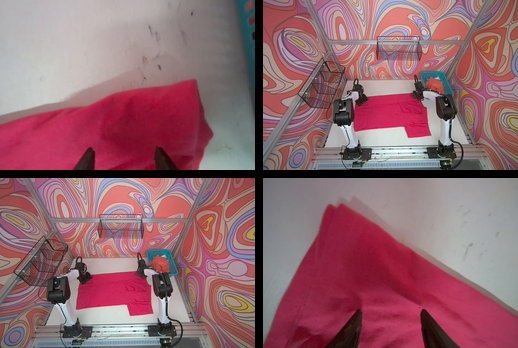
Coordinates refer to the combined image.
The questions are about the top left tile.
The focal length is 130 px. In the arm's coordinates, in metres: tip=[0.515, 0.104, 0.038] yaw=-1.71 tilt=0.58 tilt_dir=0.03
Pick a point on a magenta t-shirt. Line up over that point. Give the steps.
Magenta t-shirt: at (66, 146)
Spot straight below the gripper: (125, 145)
Offset right in the picture ≈ -0.053 m
Offset up in the picture ≈ -0.002 m
Picture right, in the arm's axes = (cos(yaw), sin(yaw)) = (cos(-1.71), sin(-1.71)) = (-0.139, -0.990)
Picture up, in the arm's axes = (-sin(yaw), cos(yaw)) = (0.990, -0.139)
Move = offset right × picture right + offset up × picture up = -0.053 × (-0.139, -0.990) + (-0.002) × (0.990, -0.139) = (0.005, 0.053) m
Target = tip + move = (0.515, 0.104) + (0.005, 0.053) = (0.520, 0.157) m
Distance to move = √(0.005² + 0.053²) = 0.053 m
Lined up already (within 0.02 m)? 0.053 ≥ 0.02, so no
